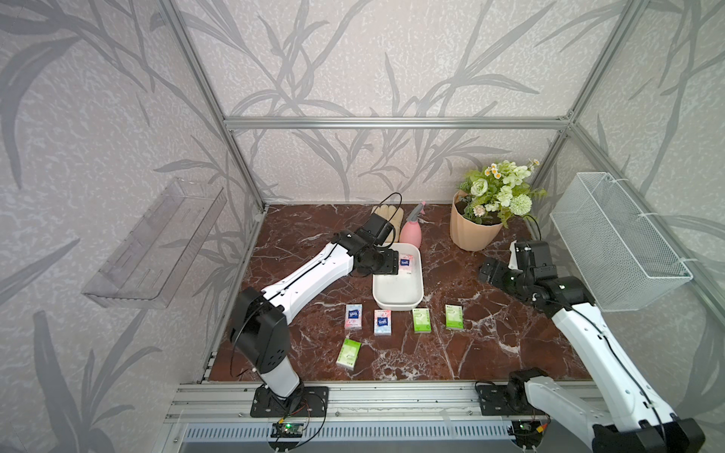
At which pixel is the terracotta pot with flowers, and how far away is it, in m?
(489, 197), 0.875 m
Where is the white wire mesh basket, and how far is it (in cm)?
(623, 258), 63.2 cm
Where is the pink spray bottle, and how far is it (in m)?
(411, 230), 0.989 m
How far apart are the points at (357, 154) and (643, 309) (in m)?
0.976
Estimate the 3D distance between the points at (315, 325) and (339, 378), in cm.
17.4
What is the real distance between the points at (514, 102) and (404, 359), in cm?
90.4
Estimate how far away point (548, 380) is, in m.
0.631
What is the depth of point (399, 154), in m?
1.091
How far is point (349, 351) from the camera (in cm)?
80.9
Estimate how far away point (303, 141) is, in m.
1.039
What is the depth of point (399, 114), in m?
0.964
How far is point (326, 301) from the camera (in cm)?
93.3
